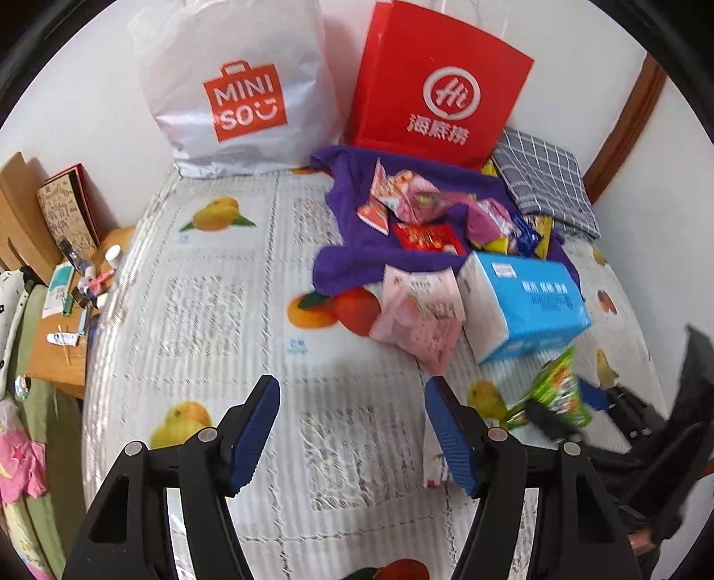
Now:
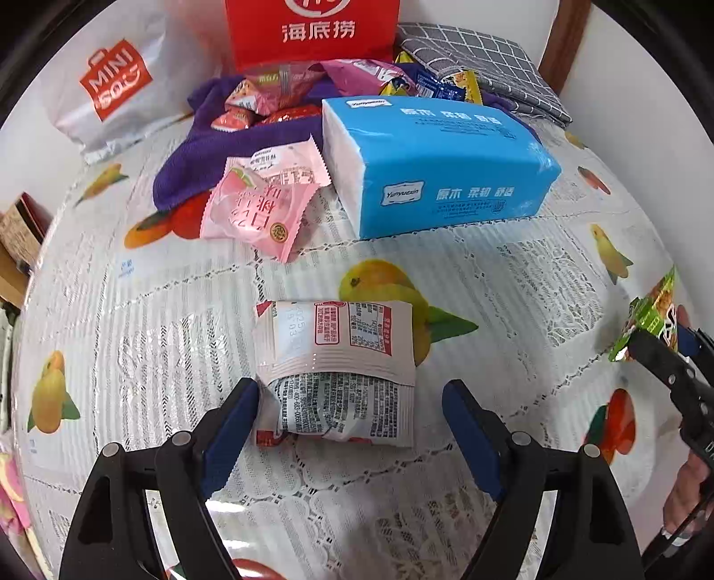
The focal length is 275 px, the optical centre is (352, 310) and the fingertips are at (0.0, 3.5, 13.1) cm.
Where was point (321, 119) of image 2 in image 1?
[464, 262]
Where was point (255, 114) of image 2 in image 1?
[393, 216]
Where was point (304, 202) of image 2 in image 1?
[452, 334]
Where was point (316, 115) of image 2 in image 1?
[456, 252]
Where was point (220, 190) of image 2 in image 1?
[401, 310]
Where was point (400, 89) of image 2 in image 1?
[512, 244]
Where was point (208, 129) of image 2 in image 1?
[358, 220]
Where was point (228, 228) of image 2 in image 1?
[405, 344]
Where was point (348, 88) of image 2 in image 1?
[476, 228]
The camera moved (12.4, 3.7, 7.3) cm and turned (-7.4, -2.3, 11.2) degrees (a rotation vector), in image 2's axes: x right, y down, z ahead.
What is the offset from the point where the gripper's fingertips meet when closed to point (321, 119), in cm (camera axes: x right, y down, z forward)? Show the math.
Match in image 1: (464, 262)
Lens distortion: too large to triangulate
Depth by eye ≈ 16.6 cm
Right of the camera ≈ -2.3 cm
Down from the camera ≈ -14.1 cm
From the fingertips = (right, down, depth) - fingertips = (-2.3, -14.1, 16.6) - (0.0, 3.5, 13.1) = (-2.3, -17.6, 3.5) cm
Would closing now pinch that exact spot? no
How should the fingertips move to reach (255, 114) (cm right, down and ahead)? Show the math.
Match in image 1: (393, 216)
Lens distortion: too large to triangulate
Depth by eye ≈ 20.4 cm
Right of the camera ≈ -9.4 cm
Down from the camera ≈ -19.0 cm
From the fingertips = (right, down, depth) - fingertips = (-9.4, -19.0, 20.4) - (0.0, 3.5, 13.1) = (-9.4, -22.5, 7.3) cm
Would closing now pinch that exact spot? no
